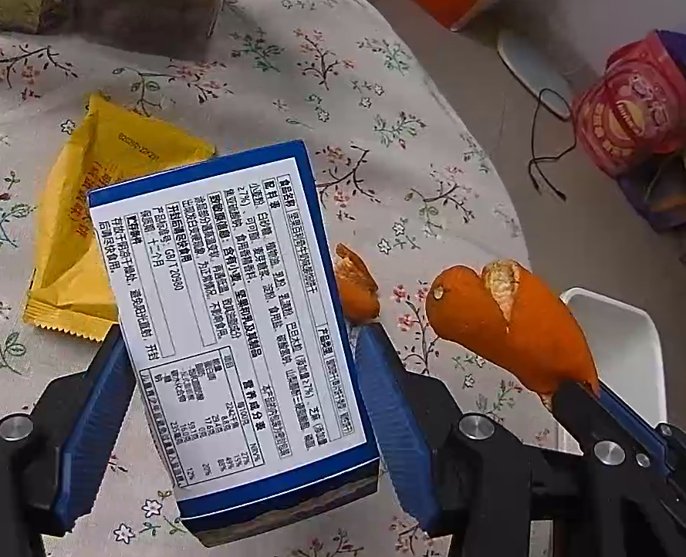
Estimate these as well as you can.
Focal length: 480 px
Depth-wise, of the surface at column 179, row 201 and the surface at column 177, row 37, the nearer is the surface at column 179, row 201.
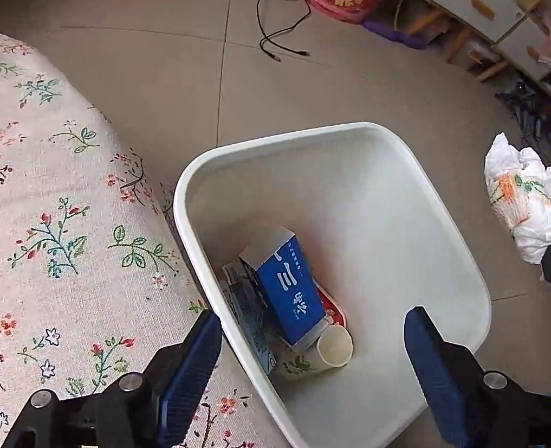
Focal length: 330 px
Depth-wise, of the surface at column 432, row 219 and the surface at column 361, row 119, the nearer is the surface at column 432, row 219.
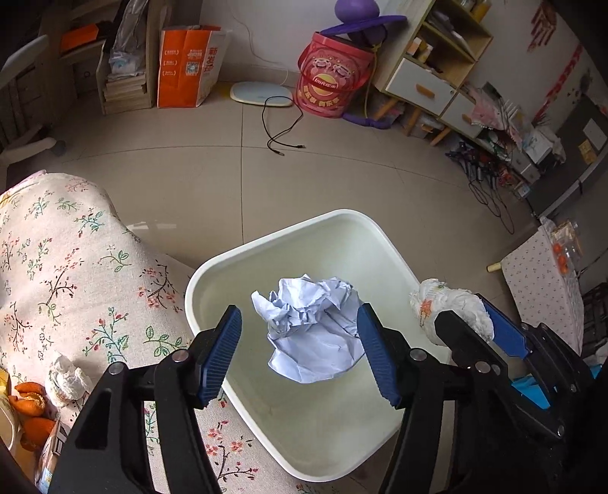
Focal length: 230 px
Depth-wise, of the surface at column 427, row 170 and the surface at column 377, row 62, the nearer is the surface at column 377, row 62.
